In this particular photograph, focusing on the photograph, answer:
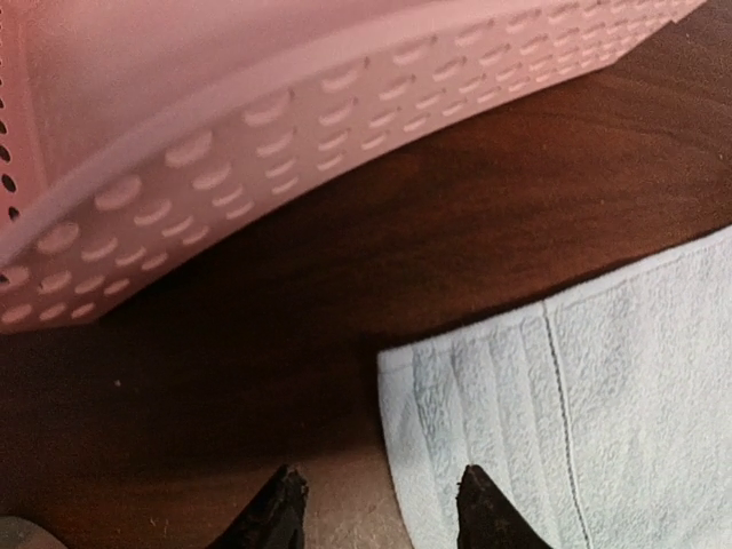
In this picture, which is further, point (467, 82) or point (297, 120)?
point (467, 82)

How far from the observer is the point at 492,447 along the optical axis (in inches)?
5.12

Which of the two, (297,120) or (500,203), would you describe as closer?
(297,120)

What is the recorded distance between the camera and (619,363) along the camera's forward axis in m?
0.140

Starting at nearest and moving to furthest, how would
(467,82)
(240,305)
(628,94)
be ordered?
1. (467,82)
2. (240,305)
3. (628,94)

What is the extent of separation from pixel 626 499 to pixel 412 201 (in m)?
0.167

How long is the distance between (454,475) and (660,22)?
0.663ft

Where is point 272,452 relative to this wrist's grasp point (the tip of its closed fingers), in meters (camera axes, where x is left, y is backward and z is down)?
(0.036, -0.028, 0.004)

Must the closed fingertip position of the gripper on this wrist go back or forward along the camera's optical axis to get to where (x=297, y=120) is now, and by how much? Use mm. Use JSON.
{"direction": "back", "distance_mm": 23}

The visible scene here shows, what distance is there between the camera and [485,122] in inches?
5.57

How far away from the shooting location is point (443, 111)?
0.113 m

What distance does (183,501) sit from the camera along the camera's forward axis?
0.376 feet

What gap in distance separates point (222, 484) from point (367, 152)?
4.91 inches

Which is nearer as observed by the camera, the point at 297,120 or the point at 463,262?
the point at 297,120

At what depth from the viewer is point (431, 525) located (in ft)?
0.409

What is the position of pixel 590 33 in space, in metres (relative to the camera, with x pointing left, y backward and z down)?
(-0.071, -0.094, -0.083)

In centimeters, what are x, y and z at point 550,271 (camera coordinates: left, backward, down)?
(-6.8, -14.0, -0.6)

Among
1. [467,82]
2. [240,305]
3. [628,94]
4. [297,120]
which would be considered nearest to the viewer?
[297,120]

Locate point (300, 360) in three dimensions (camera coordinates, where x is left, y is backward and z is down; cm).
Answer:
(2.5, -12.5, 2.5)

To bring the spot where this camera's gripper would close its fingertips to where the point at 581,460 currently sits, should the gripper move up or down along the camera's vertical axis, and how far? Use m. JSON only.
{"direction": "down", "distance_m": 0.020}

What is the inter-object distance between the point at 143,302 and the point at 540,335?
14.6 centimetres

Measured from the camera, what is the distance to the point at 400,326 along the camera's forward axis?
13.0 centimetres

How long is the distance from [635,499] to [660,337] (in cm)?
7.9

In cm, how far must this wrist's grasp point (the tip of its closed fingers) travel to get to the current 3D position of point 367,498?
3.9

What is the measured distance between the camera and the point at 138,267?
93 millimetres

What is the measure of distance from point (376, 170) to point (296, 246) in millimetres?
39

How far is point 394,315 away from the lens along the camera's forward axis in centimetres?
13.1
